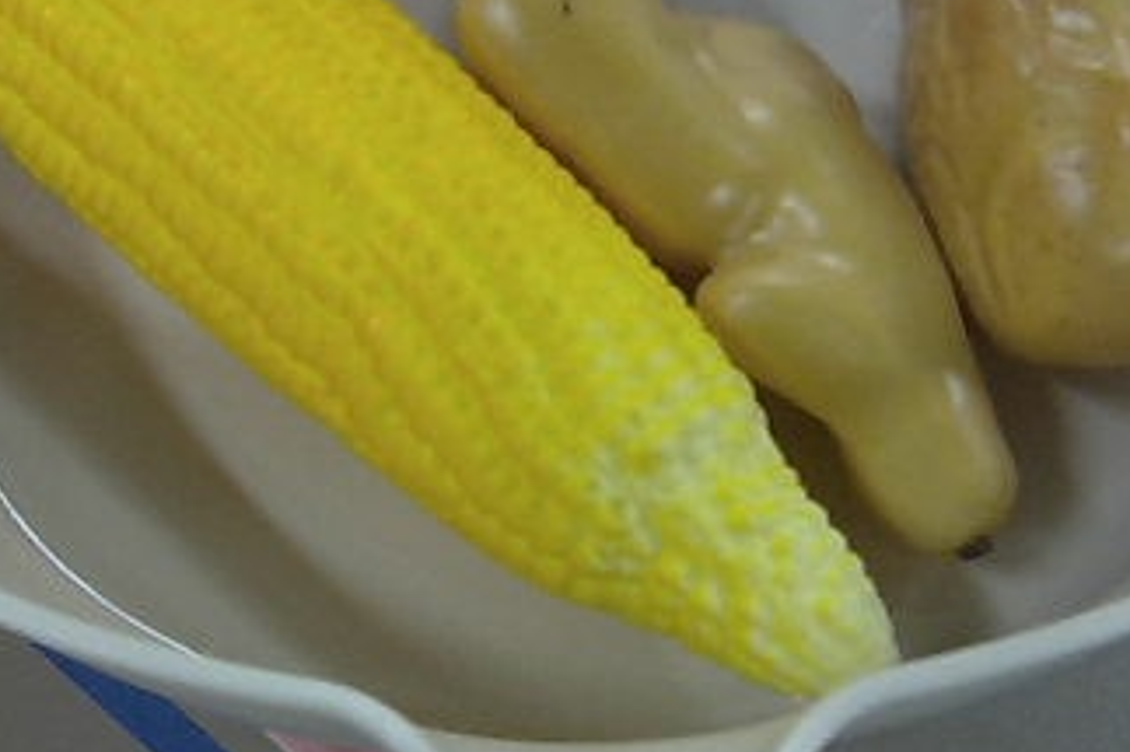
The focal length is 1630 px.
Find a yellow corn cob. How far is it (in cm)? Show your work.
Position in the image: (187, 64)
Edges: (208, 321), (447, 57)
Size in the image = √((447 - 208)² + (321 - 57)²) = 356 px
Real size ≈ 4.0 cm
Depth = focal length × real size / size in the image = 1630 × 4.0 / 356 = 18.3 cm
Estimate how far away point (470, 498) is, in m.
0.169
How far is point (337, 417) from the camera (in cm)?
17.6
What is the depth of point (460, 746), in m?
0.135
